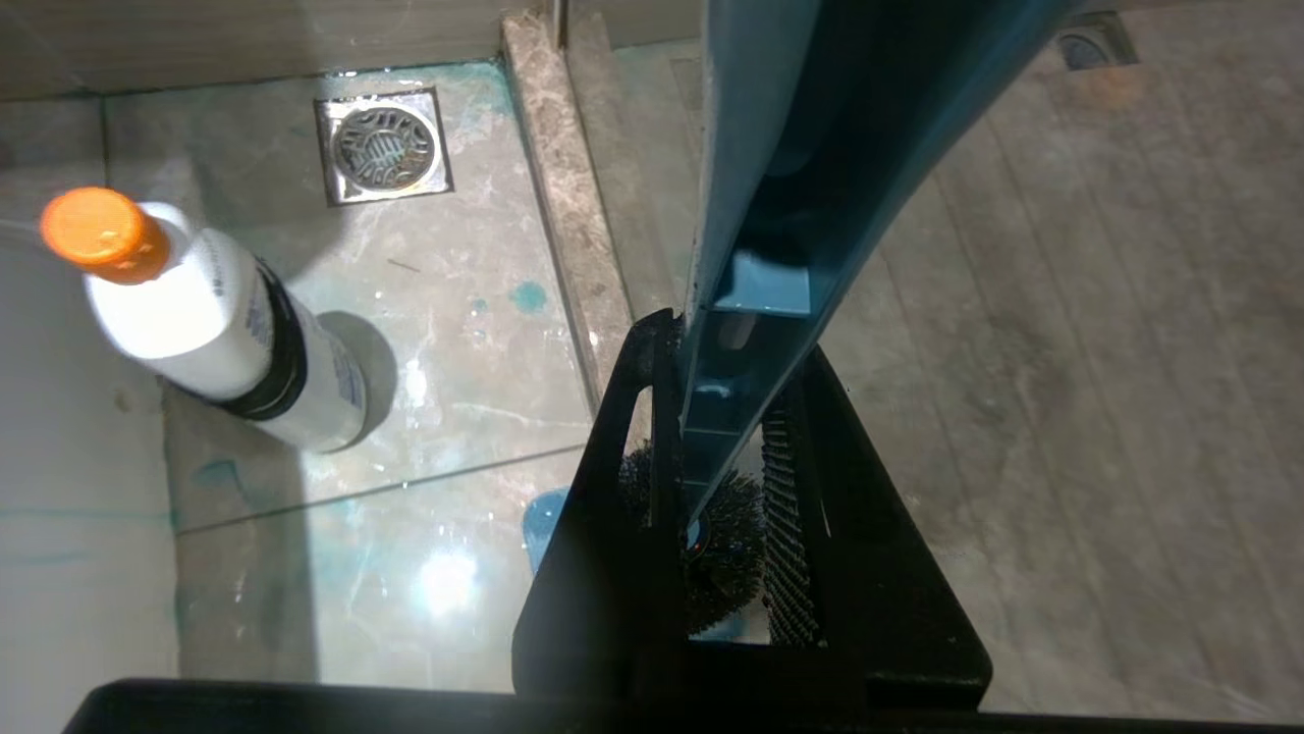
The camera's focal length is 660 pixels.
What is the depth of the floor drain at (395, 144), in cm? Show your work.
Physical size: about 9.7 cm
Endpoints: (322, 154), (442, 139)
Apparent size = sqrt((442 - 322)^2 + (154 - 139)^2) = 121 px
Distance = focal length * physical size / apparent size = 660 * 9.7 / 121 = 52.9 cm
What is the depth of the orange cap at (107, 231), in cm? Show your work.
Physical size: about 3.0 cm
Endpoints: (85, 270), (128, 198)
Apparent size = sqrt((128 - 85)^2 + (270 - 198)^2) = 84 px
Distance = focal length * physical size / apparent size = 660 * 3.0 / 84 = 23.6 cm
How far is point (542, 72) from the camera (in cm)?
54.0
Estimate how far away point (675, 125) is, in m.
0.596
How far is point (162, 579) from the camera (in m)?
0.424
